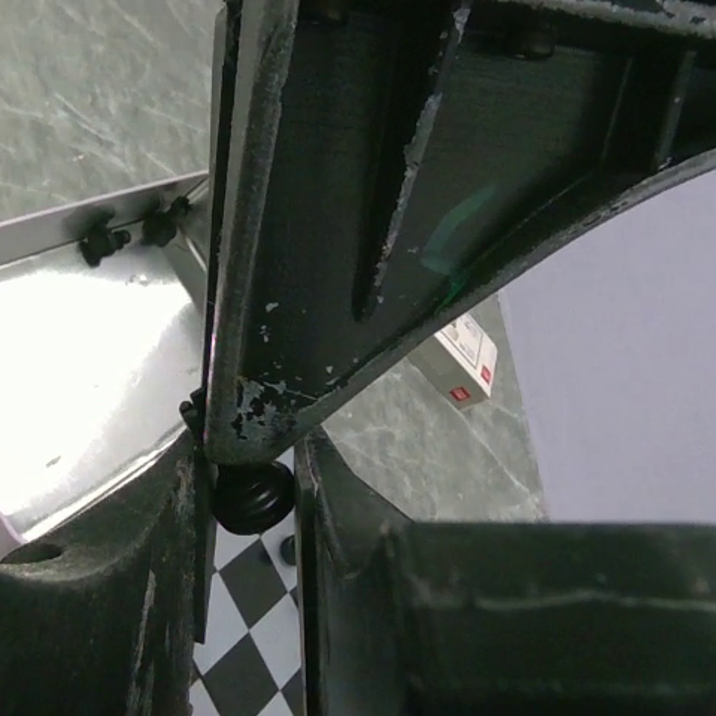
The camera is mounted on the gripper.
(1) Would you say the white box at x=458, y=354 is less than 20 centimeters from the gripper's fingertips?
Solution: no
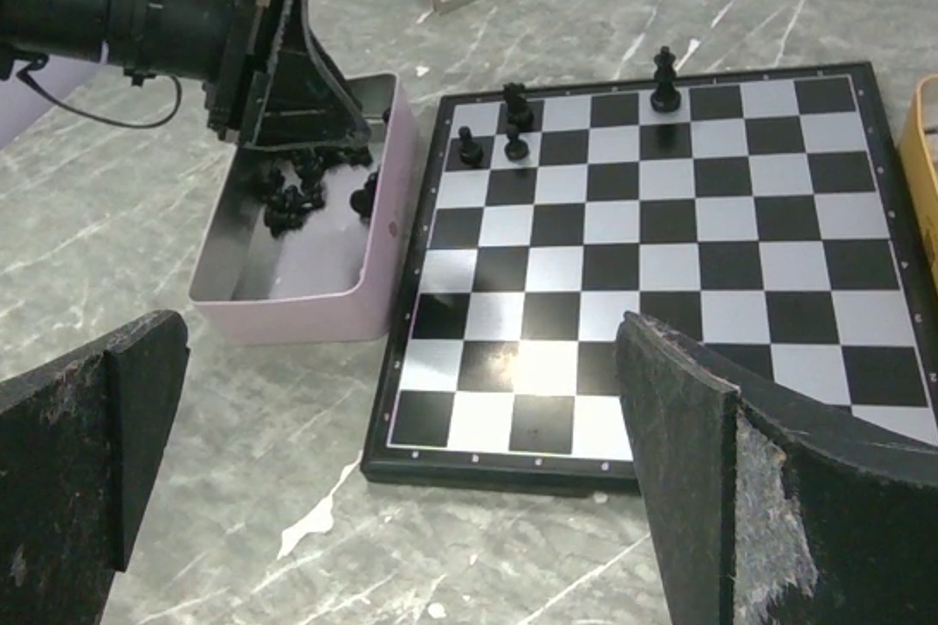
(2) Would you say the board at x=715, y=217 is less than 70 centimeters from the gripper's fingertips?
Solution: yes
